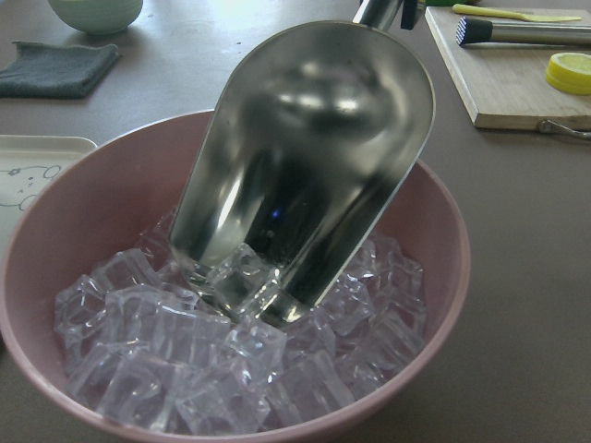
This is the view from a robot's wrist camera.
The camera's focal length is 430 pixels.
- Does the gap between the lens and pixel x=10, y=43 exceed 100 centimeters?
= nope
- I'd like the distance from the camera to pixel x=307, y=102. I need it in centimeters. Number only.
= 20.4
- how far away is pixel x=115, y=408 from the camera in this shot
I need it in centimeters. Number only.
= 14.6
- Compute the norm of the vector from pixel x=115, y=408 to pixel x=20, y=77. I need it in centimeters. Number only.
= 49.1
